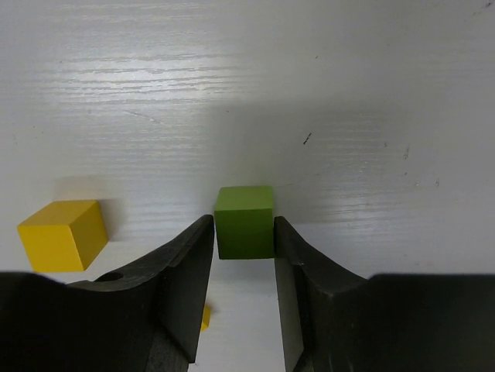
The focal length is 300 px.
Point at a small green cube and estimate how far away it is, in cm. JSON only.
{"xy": [243, 208], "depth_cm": 12.6}
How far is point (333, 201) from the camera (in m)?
0.15
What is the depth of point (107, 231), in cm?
15.9
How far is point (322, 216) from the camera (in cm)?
15.2
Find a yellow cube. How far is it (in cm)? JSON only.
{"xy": [64, 235], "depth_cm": 13.2}
